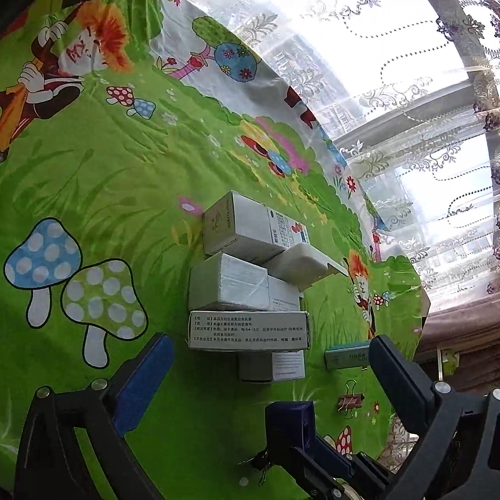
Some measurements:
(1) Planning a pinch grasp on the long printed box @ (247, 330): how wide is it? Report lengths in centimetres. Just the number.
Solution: 2.4
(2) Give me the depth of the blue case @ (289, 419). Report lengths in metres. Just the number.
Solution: 0.128
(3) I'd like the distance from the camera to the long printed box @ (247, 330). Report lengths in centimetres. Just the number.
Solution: 13.5
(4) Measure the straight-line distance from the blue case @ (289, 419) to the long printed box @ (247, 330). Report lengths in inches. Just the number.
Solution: 2.6
